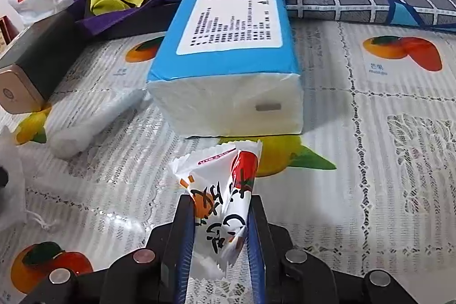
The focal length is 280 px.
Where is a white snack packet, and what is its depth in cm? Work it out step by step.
Location: (218, 175)
Edge pixels: (214, 146), (235, 260)
Apparent span = sqrt((235 - 214)**2 + (260 - 146)**2) = 116 px
True span ~ 5.2 cm
Distance = focal length * true span / apparent span = 280 * 5.2 / 116 = 12.6 cm
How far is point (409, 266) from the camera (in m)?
0.108
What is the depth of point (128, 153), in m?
0.196
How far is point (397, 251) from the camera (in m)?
0.116
